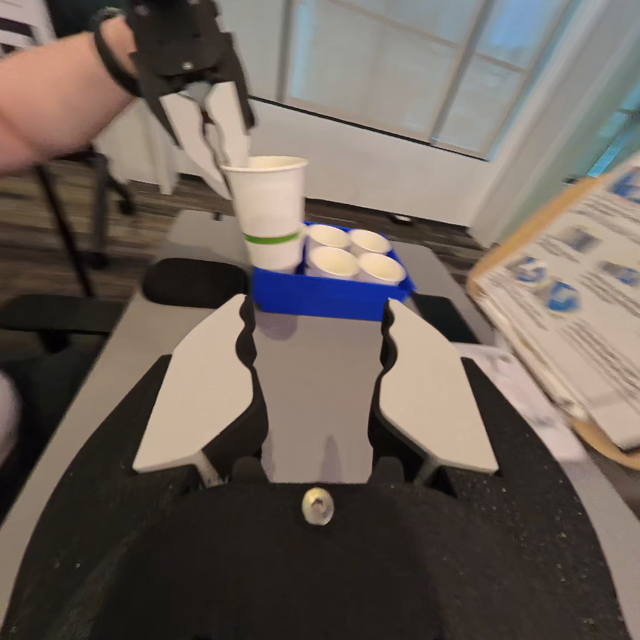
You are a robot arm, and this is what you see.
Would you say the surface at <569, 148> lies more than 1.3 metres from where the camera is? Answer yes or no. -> yes
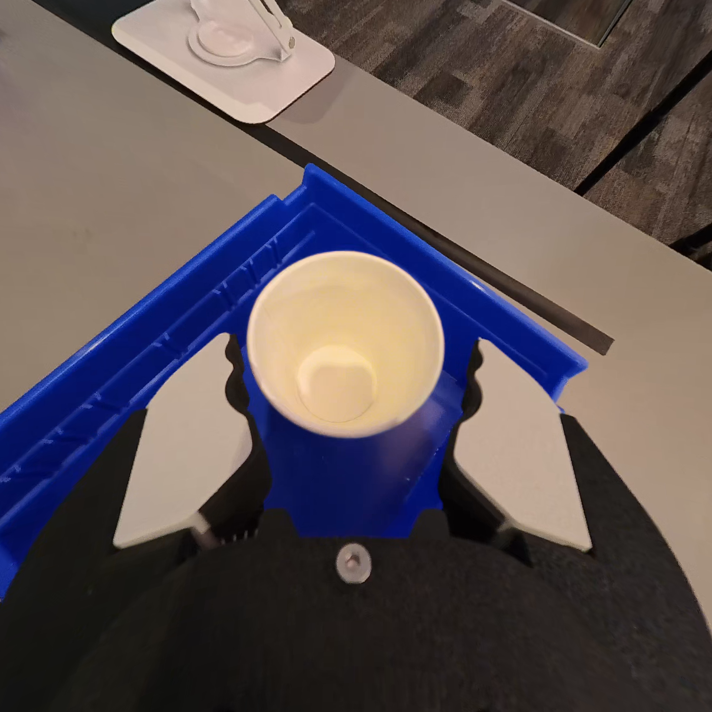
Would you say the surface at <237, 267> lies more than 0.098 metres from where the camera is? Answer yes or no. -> yes
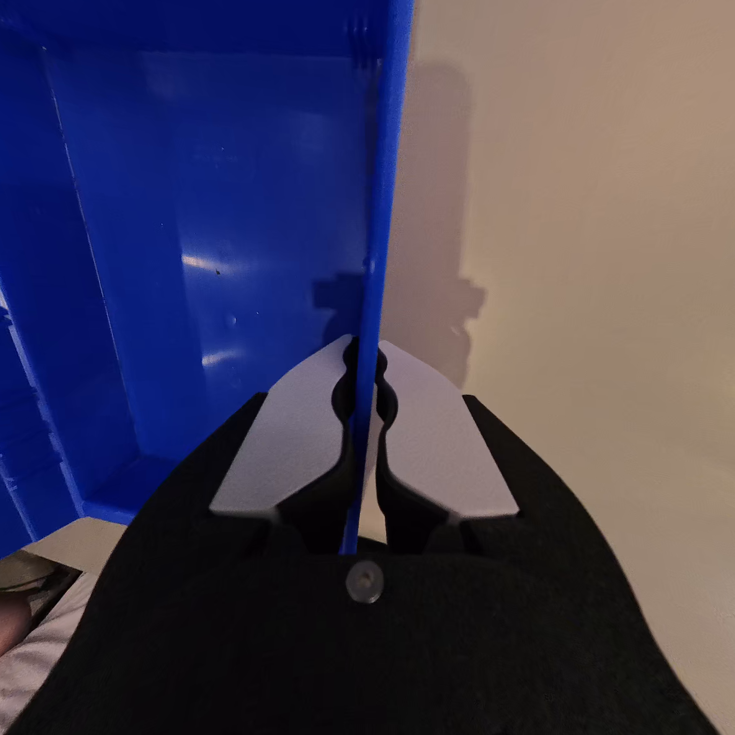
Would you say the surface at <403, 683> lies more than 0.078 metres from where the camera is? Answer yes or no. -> no
